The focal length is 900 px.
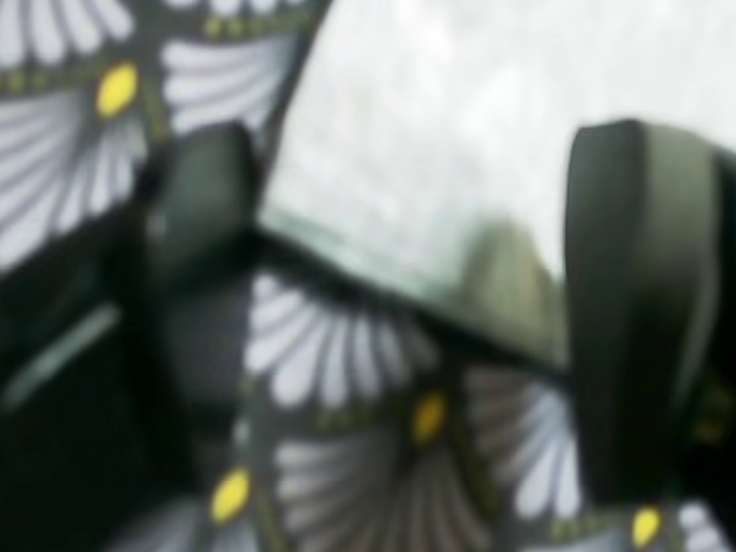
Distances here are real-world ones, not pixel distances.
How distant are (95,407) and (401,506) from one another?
0.05 m

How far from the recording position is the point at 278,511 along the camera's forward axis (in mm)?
116

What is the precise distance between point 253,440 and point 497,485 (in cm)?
3.4

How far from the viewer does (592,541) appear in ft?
0.41

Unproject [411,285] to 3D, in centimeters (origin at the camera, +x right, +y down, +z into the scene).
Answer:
(0.6, 0.1, 12.0)

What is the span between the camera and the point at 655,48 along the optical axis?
0.419 feet

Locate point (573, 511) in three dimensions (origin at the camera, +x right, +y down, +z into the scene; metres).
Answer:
(0.029, 0.033, 0.126)

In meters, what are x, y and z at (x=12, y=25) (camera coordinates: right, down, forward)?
(-0.042, -0.030, 0.107)

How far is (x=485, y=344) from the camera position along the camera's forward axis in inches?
4.80

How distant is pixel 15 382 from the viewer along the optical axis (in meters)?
0.07

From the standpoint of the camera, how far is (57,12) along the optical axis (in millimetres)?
109

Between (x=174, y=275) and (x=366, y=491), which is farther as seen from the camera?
(x=366, y=491)

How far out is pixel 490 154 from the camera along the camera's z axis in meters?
0.12

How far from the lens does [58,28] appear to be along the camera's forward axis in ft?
0.36

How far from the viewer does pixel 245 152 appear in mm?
111

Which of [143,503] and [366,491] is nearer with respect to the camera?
[143,503]

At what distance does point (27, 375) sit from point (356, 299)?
5.0 centimetres

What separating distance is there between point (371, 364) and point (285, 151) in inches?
1.17

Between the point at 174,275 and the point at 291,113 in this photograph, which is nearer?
the point at 174,275

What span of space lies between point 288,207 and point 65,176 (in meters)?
0.03
